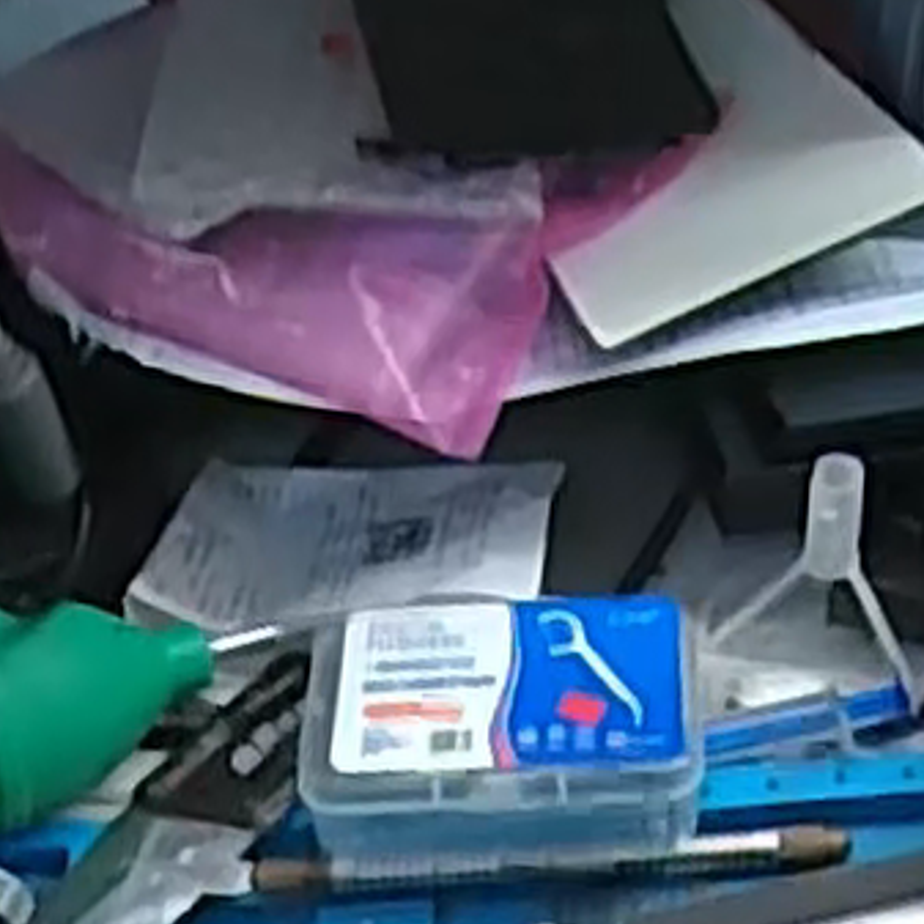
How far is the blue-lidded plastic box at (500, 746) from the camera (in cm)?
44.3
